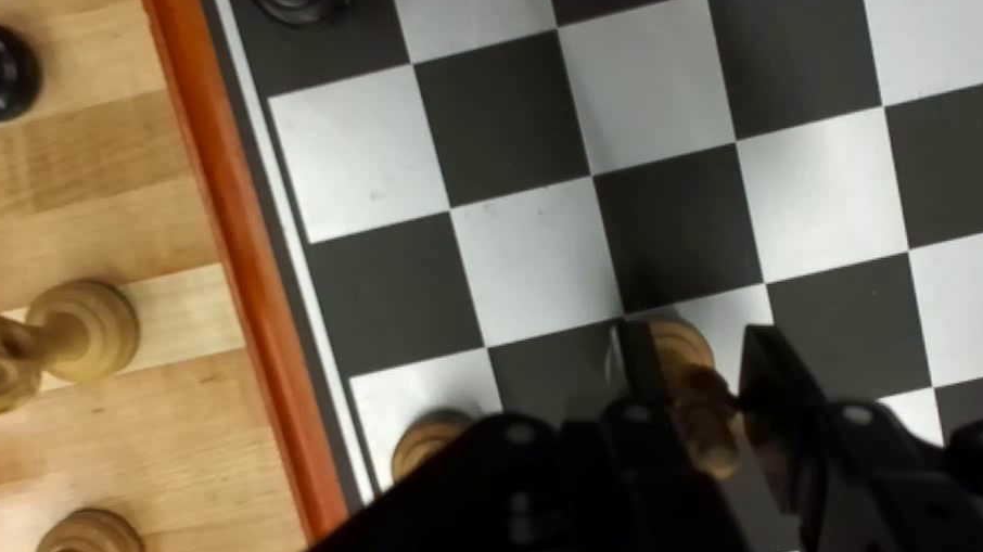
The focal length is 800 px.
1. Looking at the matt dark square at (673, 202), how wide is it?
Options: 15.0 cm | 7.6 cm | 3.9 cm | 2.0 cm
3.9 cm
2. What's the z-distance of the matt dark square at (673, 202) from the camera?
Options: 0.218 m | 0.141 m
0.218 m
